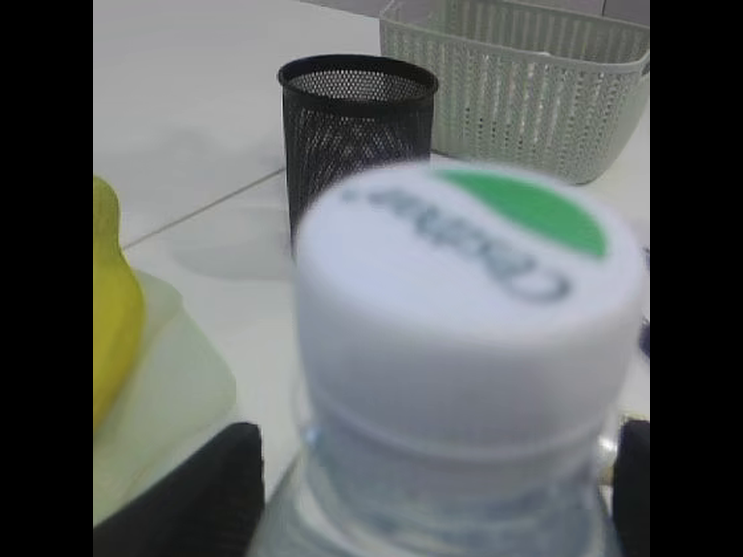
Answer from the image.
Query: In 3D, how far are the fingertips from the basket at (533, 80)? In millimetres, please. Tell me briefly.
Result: The basket at (533, 80) sits 388 mm from the gripper's fingertips.
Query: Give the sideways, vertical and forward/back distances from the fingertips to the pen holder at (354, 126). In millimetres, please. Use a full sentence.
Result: I can touch the pen holder at (354, 126) with my fingertips by moving 40 mm to the left, 36 mm up and 225 mm forward.
